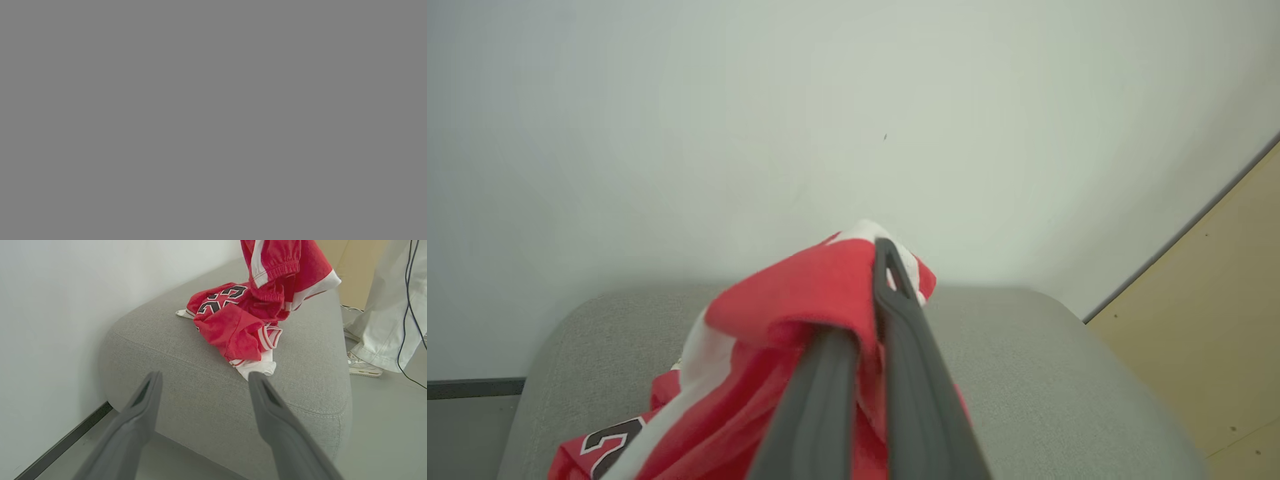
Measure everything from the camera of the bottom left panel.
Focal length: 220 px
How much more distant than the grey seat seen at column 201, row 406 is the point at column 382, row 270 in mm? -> The point at column 382, row 270 sits 399mm further back.
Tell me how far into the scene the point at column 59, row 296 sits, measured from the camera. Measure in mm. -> Approximately 414mm.
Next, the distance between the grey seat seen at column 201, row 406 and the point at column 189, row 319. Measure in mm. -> It's about 197mm.
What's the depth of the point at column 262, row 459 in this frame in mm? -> Depth: 435mm.
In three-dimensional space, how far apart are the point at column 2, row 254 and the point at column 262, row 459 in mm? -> Around 568mm, point to point.
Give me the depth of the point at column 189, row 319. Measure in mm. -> Maybe 492mm.
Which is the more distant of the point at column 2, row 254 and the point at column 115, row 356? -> My answer is the point at column 115, row 356.
